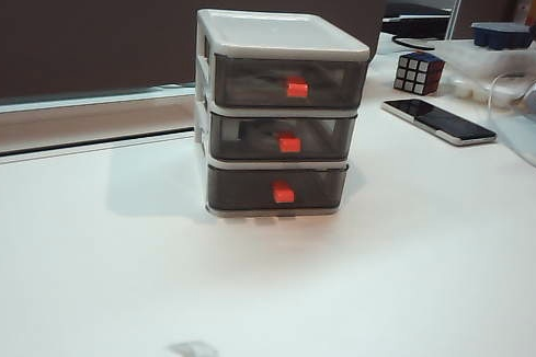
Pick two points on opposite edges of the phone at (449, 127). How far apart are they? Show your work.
True size ≈ 16.5 cm
Endpoints: (389, 100), (484, 143)
Size in pixels = √((484 − 389)² + (143 − 100)²) = 104 px
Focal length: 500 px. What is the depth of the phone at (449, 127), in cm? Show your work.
Depth = focal length × true size ÷ size in pixels = 500 × 16.5 ÷ 104 = 79.3 cm
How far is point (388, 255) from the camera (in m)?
0.432
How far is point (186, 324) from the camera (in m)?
0.341
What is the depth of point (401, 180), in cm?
57.1
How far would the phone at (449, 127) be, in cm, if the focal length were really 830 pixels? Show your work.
Depth = focal length × true size ÷ size in pixels = 830 × 16.5 ÷ 104 = 131.7 cm
